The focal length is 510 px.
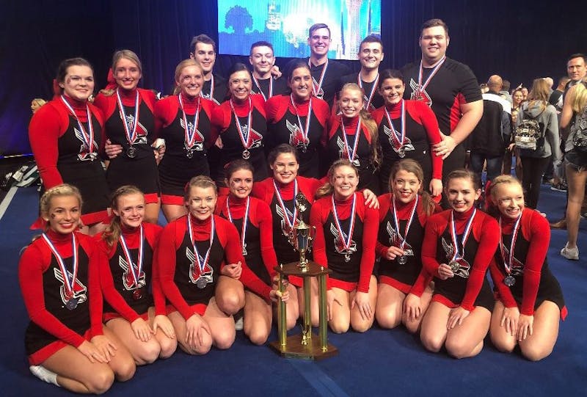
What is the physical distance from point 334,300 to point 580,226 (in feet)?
12.1

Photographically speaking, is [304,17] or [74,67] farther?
[304,17]

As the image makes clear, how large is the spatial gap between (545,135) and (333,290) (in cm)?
342

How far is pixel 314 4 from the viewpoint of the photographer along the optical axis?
10.0 metres

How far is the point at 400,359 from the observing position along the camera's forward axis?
2.74 m

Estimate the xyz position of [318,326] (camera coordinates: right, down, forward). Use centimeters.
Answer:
(15, 80, 321)

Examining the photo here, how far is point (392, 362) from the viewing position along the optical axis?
106 inches

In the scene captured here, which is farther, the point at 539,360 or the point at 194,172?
the point at 194,172

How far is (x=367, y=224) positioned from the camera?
3.16 metres

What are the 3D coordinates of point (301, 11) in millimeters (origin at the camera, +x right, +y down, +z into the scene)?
(163, -3616, 9938)

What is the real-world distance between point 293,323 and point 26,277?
1501 mm

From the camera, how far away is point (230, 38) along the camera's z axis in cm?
959

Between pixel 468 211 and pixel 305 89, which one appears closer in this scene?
pixel 468 211

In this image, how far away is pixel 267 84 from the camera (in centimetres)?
411

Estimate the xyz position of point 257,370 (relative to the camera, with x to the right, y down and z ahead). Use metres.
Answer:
(-0.18, 0.87, 2.62)

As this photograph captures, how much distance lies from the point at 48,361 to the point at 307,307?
1.30m

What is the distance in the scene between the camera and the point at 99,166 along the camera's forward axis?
9.98ft

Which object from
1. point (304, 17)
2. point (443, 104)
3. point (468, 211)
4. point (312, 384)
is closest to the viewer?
point (312, 384)

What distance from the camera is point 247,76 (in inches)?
135

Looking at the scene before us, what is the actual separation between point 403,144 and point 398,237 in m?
0.61

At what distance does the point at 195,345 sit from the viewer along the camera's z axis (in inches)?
109

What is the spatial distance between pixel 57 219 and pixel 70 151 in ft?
1.99

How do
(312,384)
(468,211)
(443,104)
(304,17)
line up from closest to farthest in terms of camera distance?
(312,384) → (468,211) → (443,104) → (304,17)
